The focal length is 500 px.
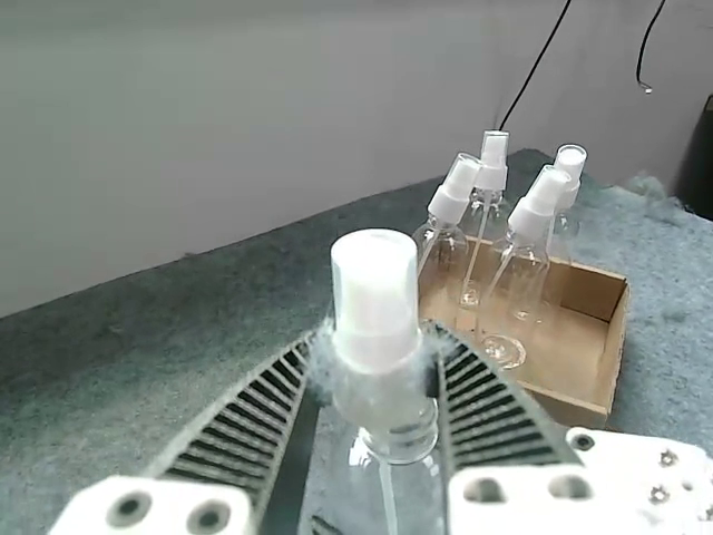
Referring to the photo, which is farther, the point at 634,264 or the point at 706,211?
the point at 706,211

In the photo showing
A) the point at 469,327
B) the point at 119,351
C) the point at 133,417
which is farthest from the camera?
the point at 469,327

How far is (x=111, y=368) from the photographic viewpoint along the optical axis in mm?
376

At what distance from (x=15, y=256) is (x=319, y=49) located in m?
0.313

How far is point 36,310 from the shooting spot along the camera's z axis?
1.381 feet

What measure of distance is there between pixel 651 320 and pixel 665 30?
609 millimetres

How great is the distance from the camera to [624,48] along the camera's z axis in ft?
2.509

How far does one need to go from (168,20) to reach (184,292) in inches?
8.85

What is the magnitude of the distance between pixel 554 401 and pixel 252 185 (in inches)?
13.12

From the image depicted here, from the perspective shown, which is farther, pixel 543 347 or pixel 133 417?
pixel 543 347

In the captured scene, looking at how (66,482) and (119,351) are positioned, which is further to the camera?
(119,351)

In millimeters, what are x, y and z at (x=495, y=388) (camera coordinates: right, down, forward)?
(27, 24, 99)

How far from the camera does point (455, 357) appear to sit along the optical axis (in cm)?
11.2

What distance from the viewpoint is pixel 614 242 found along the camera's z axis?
0.561 meters

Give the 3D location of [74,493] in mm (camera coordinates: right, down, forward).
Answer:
(-163, 132, 290)

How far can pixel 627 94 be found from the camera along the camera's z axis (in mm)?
831

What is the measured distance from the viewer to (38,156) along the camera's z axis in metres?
0.374

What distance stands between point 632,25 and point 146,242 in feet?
2.450

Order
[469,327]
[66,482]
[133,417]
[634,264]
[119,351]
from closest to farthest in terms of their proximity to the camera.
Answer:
1. [66,482]
2. [133,417]
3. [119,351]
4. [469,327]
5. [634,264]

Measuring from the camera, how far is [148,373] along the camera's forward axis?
1.224ft

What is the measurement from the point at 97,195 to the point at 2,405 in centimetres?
16.9

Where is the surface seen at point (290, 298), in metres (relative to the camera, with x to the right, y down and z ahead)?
(-0.060, 0.030, 0.458)

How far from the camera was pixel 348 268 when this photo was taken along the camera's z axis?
107 millimetres
